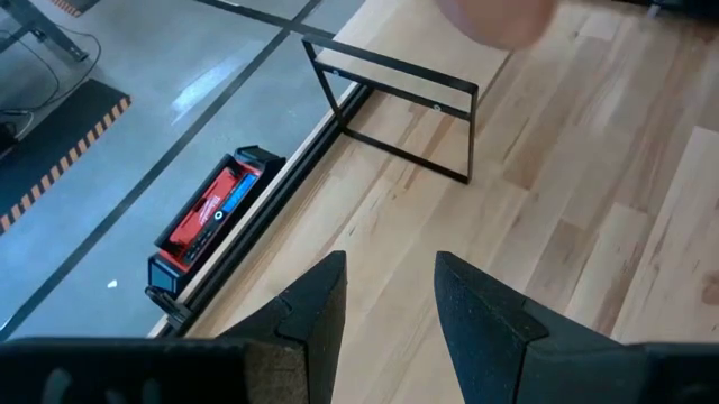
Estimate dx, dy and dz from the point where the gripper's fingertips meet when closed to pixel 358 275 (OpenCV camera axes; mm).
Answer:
(-14, 67, 337)

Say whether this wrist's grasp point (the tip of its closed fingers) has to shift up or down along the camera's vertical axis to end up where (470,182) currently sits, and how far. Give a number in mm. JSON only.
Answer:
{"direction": "up", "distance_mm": 49}

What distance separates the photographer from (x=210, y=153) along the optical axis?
1.798m

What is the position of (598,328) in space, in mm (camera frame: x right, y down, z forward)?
(242, 126, 368)

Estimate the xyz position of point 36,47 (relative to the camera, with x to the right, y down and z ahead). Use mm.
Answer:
(-2344, -1135, 2596)

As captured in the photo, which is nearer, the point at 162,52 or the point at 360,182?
the point at 360,182

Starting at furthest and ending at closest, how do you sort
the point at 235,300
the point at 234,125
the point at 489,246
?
the point at 234,125 > the point at 235,300 > the point at 489,246

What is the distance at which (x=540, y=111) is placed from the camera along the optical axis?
504mm

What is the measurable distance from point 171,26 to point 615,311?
2.882 m

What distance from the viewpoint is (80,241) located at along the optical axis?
5.599ft

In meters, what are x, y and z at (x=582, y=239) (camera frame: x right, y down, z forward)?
(0.252, 0.039, 0.412)

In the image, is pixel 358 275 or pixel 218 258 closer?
pixel 358 275

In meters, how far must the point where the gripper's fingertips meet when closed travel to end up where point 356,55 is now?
0.305

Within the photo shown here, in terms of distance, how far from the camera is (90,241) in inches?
66.70

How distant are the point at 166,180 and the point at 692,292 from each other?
192.9 centimetres

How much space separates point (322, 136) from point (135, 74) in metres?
2.298

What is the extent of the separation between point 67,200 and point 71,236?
0.240 metres

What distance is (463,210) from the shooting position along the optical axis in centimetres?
45.8

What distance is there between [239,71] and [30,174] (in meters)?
1.276

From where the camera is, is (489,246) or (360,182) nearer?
(489,246)

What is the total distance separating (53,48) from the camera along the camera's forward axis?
2553 mm

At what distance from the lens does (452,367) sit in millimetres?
379

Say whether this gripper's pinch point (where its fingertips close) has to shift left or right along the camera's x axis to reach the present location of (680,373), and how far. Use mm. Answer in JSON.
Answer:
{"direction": "right", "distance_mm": 22}

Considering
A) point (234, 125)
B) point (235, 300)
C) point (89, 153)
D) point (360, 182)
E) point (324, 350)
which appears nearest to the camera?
point (324, 350)

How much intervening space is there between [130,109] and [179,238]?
1.452 metres

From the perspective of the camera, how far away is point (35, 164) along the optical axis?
201.4cm

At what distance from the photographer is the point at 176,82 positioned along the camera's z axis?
2.125 meters
